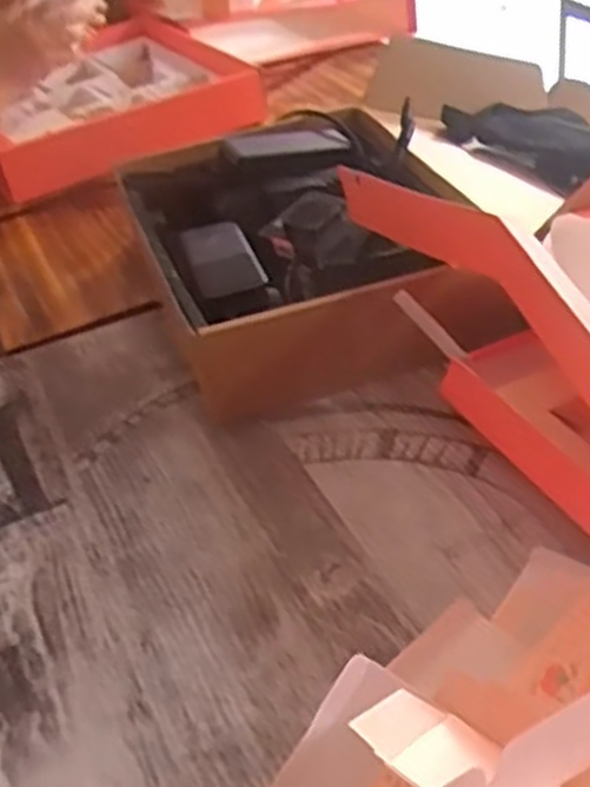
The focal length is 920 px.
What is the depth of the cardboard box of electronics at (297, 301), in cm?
82.1
